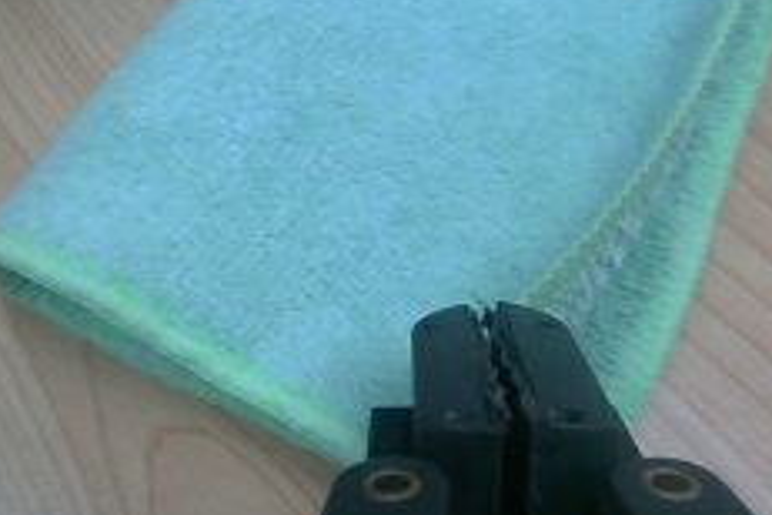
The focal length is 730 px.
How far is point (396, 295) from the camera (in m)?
0.127
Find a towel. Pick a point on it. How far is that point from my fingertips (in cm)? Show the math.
Where the fingertips would meet: pixel (477, 366), depth ≈ 11.2 cm
Towel: pixel (412, 125), depth ≈ 15.0 cm
Ahead = object depth − fingertip depth = 15.0 − 11.2 = 3.8 cm
Right of the fingertips ≈ -1.0 cm
Down from the fingertips ≈ -4.7 cm
Distance = √(ahead² + right² + down²) = √(3.8² + (-1.0)² + (-4.7)²) = 6.1 cm
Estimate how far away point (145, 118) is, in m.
0.143
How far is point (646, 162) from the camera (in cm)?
14.4
